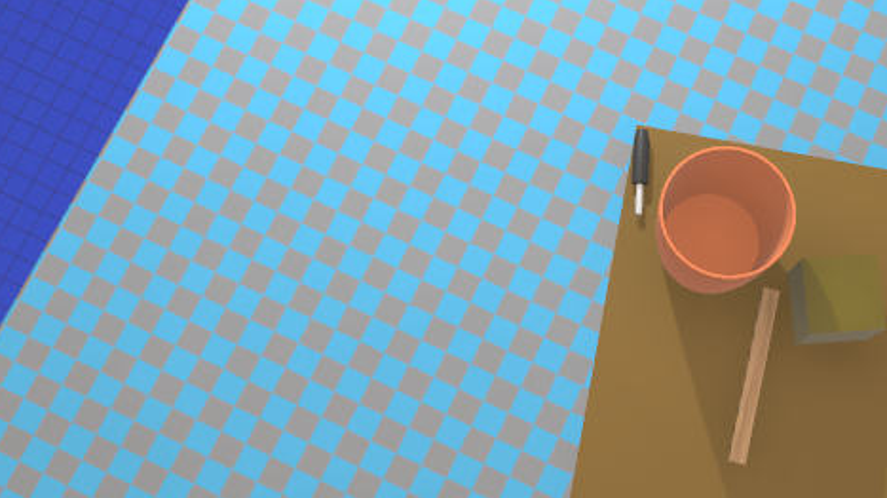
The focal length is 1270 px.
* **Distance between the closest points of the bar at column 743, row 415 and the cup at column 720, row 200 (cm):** 1
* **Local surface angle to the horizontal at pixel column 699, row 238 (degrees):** 0
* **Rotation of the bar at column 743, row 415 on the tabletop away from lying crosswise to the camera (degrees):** 75
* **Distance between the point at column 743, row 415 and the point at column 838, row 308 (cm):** 8
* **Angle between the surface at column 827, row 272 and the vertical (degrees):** 90
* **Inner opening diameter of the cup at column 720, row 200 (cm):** 7
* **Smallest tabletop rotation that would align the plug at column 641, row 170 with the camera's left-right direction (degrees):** 86
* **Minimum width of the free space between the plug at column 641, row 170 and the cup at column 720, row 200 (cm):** 1
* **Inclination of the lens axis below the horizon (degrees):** 77
